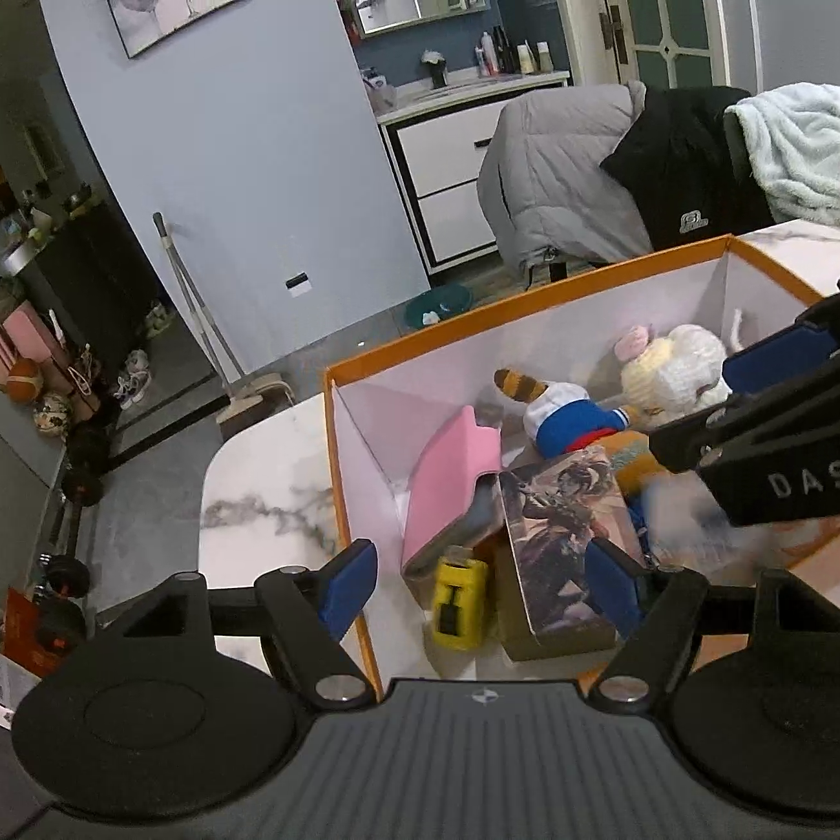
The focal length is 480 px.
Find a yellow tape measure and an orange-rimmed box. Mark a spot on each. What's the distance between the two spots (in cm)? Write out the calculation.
Yellow tape measure: pixel (460, 603), depth ≈ 22.8 cm
Orange-rimmed box: pixel (530, 304), depth ≈ 29.1 cm
Offset in the image plane ≈ 16.9 cm
Depth offset = 29.1 − 22.8 = 6.3 cm
Distance = √(offset in the image plane² + depth offset²) = √(16.9² + 6.3²) = 18.0 cm
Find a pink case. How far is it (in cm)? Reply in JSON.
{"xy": [449, 492], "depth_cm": 27.4}
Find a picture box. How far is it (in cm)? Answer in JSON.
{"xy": [559, 517], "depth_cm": 22.5}
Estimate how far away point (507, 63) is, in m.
1.697
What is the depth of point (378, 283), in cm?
179.1
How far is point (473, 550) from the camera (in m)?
0.248
